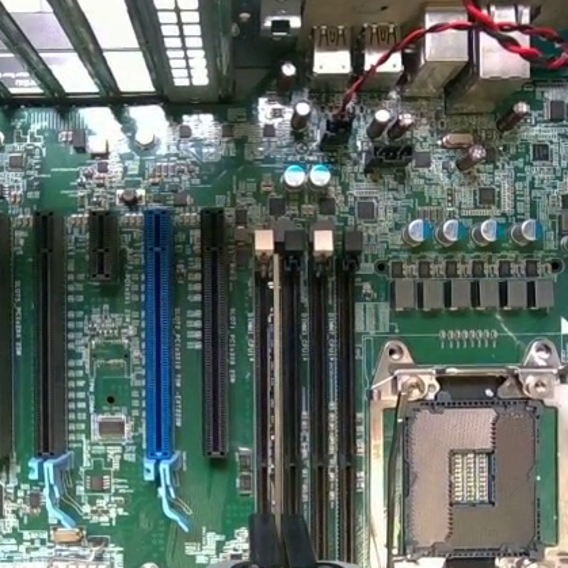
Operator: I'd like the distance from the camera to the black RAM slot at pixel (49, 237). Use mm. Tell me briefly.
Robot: Estimated at 197 mm.
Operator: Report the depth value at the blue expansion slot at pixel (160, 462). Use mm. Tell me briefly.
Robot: Somewhere near 192 mm.
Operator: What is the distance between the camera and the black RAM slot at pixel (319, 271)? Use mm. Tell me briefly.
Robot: Close to 195 mm.
